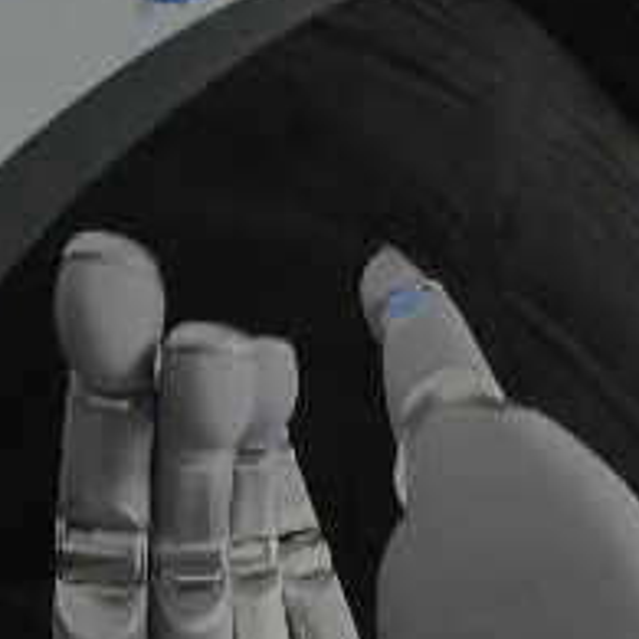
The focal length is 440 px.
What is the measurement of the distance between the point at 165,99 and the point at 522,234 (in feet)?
3.610

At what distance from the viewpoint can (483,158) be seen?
127.5 cm

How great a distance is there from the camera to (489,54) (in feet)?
5.443

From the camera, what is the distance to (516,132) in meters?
1.439

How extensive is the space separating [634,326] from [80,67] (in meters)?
1.560

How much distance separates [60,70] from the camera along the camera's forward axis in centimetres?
21.0

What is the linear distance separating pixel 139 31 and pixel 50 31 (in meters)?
0.073

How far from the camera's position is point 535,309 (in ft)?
3.518

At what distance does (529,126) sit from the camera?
1.506 meters

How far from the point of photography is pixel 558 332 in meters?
1.073

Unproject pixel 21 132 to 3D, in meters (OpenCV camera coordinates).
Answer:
(-0.156, -0.085, 0.205)

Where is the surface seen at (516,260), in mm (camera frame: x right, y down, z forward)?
(522, -144, 1128)

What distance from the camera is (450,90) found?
4.565ft

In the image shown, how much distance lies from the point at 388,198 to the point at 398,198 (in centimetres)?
2.9

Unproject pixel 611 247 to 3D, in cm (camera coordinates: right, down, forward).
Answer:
(103.2, -25.7, 138.9)

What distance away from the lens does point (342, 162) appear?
1040 millimetres
